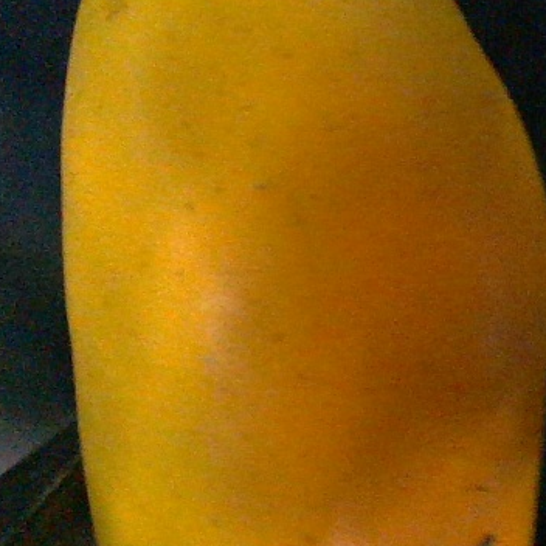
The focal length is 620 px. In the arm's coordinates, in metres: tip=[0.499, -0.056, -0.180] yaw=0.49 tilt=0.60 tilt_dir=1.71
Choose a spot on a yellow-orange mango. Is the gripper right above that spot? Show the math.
Yellow-orange mango: at (306, 290)
Where the gripper would land: (377, 404)
Offset right in the picture ≈ -0.020 m
Offset up in the picture ≈ 0.018 m
Picture right, in the arm's axes = (cos(yaw), sin(yaw)) = (cos(0.49), sin(0.49)) = (0.882, 0.471)
Picture up, in the arm's axes = (-sin(yaw), cos(yaw)) = (-0.471, 0.882)
Move = offset right × picture right + offset up × picture up = -0.020 × (0.882, 0.471) + 0.018 × (-0.471, 0.882) = (-0.026, 0.006) m
Target = tip + move = (0.499, -0.056) + (-0.026, 0.006) = (0.473, -0.050) m
Distance to move = √((-0.026)² + 0.006²) = 0.027 m
Lined up (within 0.02 m)? 0.027 ≥ 0.02, so no
